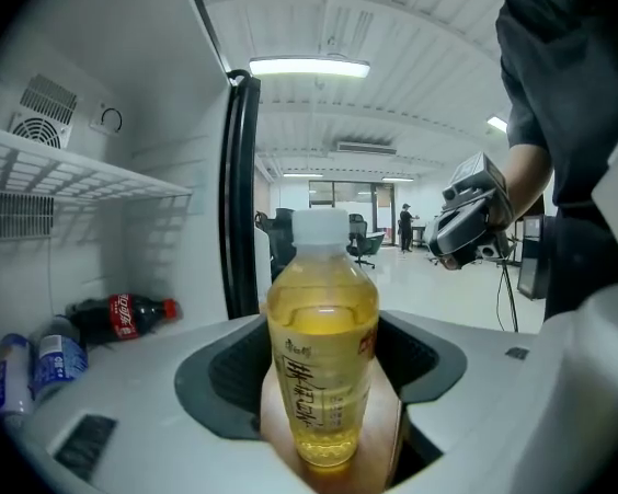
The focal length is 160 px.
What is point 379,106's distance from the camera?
224.9cm

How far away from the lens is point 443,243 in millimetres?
163

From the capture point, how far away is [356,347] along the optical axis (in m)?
0.079

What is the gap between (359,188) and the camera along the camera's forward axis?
4.743m

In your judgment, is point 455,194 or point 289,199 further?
point 289,199

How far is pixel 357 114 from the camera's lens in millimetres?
2391

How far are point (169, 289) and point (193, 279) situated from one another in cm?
4.9

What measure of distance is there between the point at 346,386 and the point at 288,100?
129.84 inches

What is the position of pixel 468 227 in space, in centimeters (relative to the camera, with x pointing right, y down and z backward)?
(18.9, -2.0, -14.8)

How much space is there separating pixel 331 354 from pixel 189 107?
0.361 m

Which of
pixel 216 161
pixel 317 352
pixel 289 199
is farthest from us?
pixel 289 199

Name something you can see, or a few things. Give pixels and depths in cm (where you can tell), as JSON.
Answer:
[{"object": "white cap", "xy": [321, 228], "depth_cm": 8.6}, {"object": "white wire shelf", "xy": [76, 172]}, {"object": "red label", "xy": [124, 314]}]

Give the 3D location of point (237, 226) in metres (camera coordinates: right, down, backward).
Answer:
(-0.104, -0.029, -0.228)

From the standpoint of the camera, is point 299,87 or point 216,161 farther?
point 299,87

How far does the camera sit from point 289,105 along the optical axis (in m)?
2.283

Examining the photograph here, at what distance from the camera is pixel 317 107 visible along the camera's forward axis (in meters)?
2.346

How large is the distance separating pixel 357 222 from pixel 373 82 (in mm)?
2685

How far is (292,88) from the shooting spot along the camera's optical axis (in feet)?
6.161
